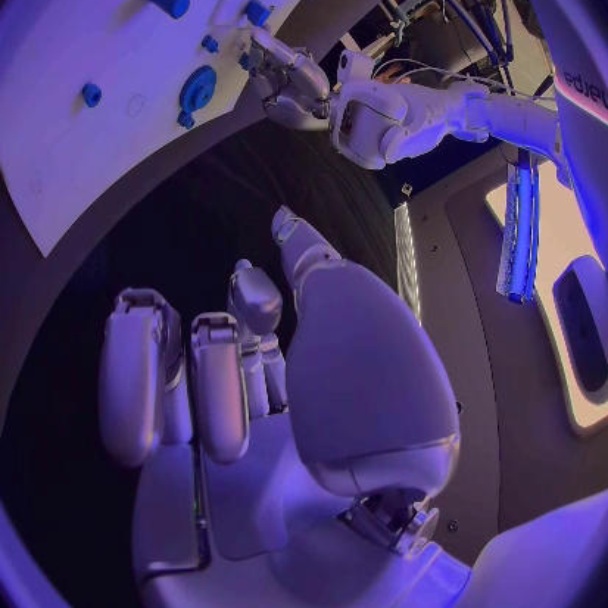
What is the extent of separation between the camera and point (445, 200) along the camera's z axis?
6.867ft

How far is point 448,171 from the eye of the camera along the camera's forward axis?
2259 millimetres

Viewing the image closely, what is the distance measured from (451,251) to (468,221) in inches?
16.86

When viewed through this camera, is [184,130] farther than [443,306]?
No

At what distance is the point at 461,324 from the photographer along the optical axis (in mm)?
1297

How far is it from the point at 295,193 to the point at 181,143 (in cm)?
81.6

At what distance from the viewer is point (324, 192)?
1.278 metres

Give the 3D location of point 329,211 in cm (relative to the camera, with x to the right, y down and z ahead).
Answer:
(16.7, -49.2, 125.3)

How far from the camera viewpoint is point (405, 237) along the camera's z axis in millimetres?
2268

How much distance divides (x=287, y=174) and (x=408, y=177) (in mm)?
2420

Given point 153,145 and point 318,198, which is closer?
point 153,145

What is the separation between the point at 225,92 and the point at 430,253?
87.21 inches

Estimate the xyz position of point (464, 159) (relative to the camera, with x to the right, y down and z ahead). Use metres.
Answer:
(2.411, -1.703, 2.084)

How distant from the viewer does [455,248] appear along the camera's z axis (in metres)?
1.671

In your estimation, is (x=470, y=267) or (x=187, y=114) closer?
(x=187, y=114)

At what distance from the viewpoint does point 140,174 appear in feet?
0.719

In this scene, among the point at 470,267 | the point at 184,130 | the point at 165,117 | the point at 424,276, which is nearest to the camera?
the point at 165,117

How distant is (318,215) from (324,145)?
790 millimetres

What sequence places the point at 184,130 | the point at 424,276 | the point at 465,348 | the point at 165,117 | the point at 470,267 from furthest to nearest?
1. the point at 424,276
2. the point at 470,267
3. the point at 465,348
4. the point at 184,130
5. the point at 165,117

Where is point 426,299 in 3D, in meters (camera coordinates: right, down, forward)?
(1.133, -0.026, 1.641)

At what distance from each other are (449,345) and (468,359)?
0.183 meters

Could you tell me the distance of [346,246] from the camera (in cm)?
131.6

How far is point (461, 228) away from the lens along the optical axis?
172.0 cm
